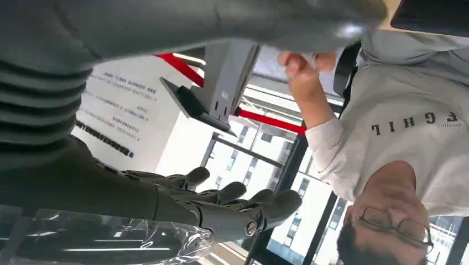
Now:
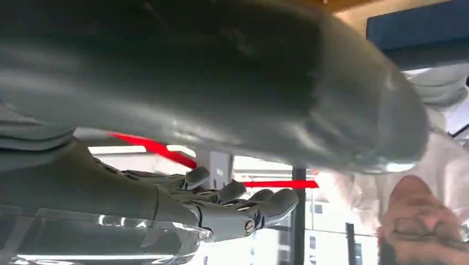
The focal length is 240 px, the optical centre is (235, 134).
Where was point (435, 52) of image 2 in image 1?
out of view
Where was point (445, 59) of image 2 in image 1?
out of view
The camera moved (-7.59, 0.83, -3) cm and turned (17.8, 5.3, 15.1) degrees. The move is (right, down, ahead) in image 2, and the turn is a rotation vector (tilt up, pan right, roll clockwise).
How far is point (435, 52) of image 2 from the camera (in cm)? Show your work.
Same point in image 1: out of view, so can't triangulate
Estimated depth ≈ 30.8 cm
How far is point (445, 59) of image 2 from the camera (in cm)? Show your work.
Same point in image 1: out of view, so can't triangulate
Estimated depth ≈ 29.6 cm
